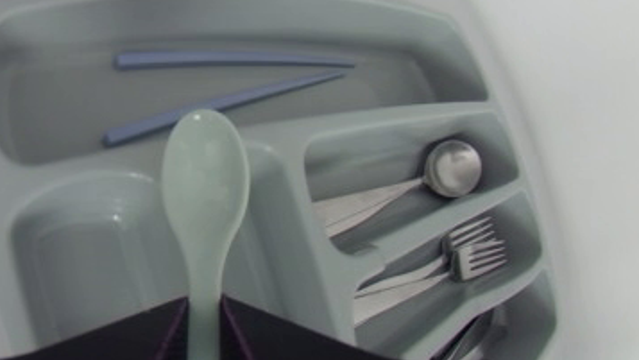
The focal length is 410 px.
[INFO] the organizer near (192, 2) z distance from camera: 17.8 cm.
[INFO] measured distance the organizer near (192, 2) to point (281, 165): 9.2 cm.
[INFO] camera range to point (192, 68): 20.9 cm.
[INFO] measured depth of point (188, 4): 17.7 cm.
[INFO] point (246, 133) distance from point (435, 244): 17.5 cm.
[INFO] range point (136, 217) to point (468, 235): 24.1 cm.
